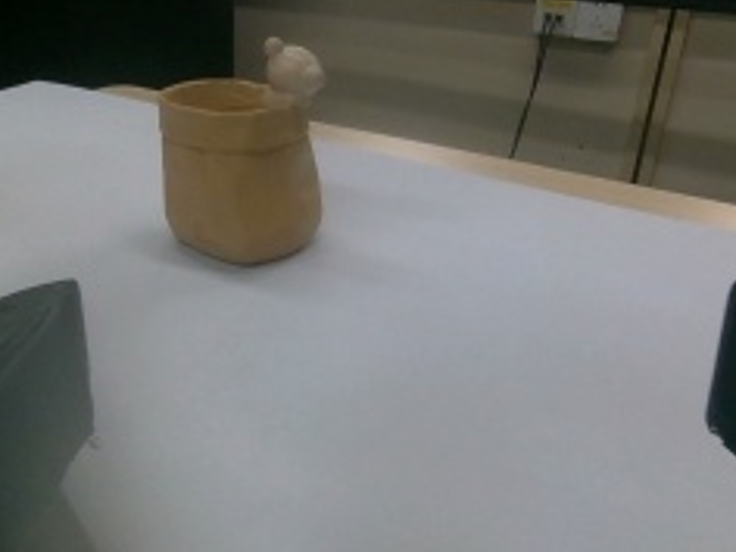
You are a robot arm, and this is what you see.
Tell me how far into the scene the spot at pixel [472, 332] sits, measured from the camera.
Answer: 1.0 ft.
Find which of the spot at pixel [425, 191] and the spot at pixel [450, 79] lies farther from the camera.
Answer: The spot at pixel [450, 79].
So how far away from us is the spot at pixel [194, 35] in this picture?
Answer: 4.7 ft.
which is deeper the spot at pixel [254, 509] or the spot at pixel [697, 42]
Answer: The spot at pixel [697, 42].
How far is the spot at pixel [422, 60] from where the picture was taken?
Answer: 5.2 ft.
